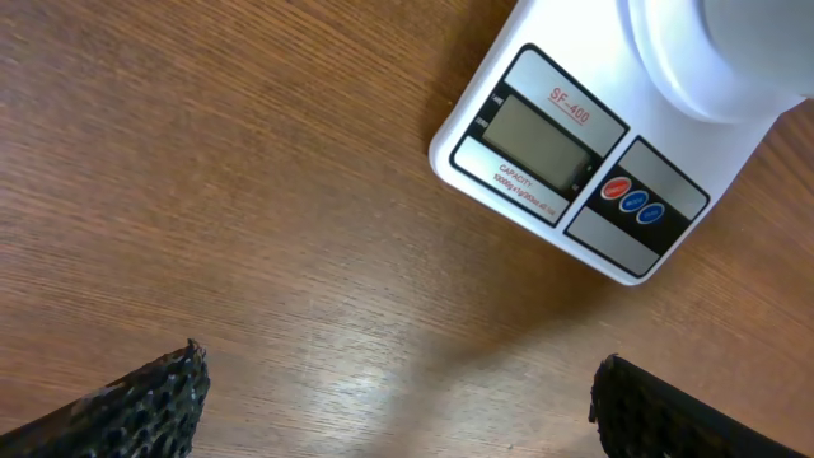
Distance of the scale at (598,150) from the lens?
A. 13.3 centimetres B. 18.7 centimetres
B. 18.7 centimetres
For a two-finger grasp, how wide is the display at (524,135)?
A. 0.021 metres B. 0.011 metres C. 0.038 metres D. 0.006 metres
A. 0.021 metres
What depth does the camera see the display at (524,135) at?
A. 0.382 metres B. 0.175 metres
B. 0.175 metres
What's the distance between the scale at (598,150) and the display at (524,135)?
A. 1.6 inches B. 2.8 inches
A. 1.6 inches
